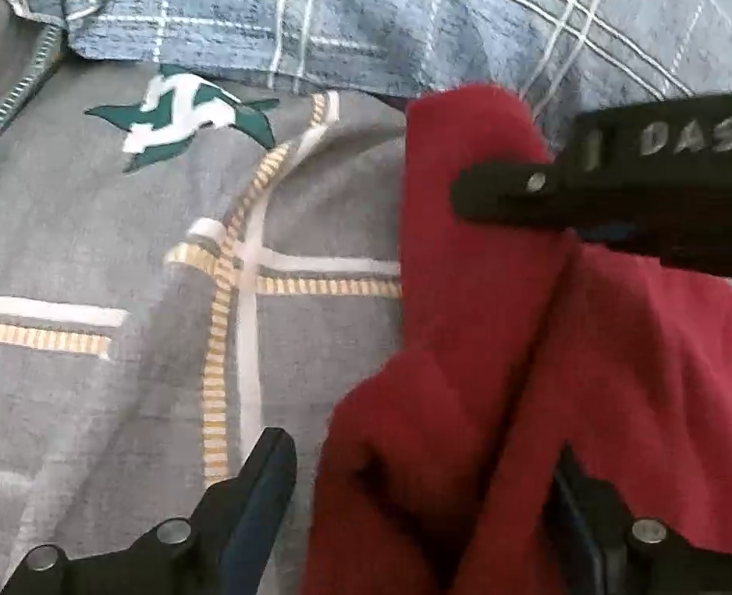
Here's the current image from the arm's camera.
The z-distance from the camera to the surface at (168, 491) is 107 millimetres.
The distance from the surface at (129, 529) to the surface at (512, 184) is 131 millimetres.
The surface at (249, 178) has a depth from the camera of 165 millimetres.
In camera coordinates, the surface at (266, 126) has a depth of 185 millimetres.
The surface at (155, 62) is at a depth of 223 millimetres.
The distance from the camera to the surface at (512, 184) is 119 millimetres.
